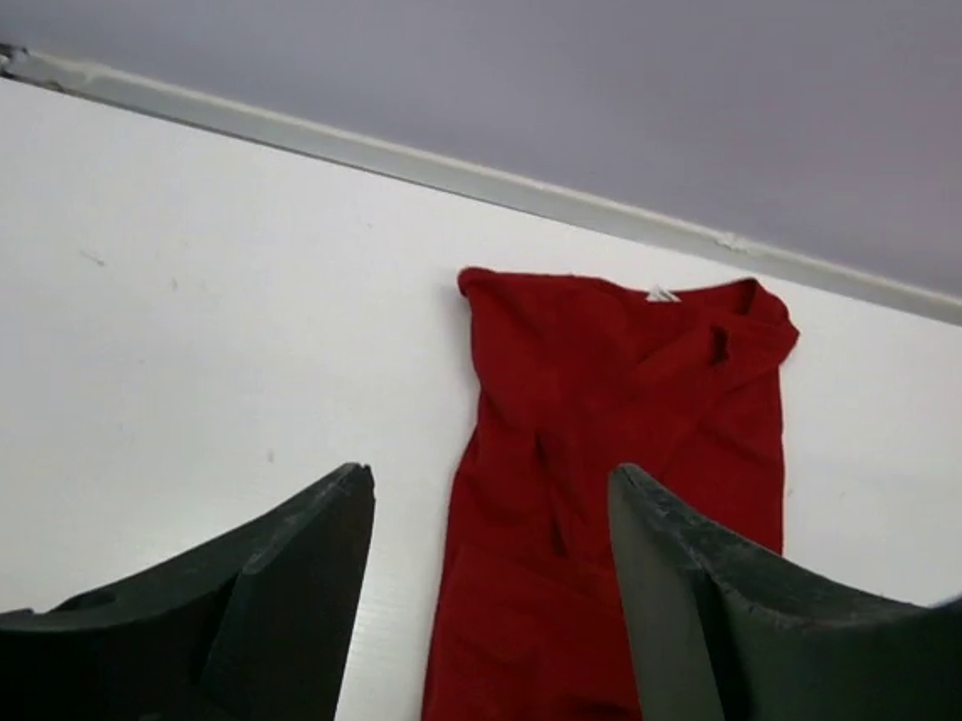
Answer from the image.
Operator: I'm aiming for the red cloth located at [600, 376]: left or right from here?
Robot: right
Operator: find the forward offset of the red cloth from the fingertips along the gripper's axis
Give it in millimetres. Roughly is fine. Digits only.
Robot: 229
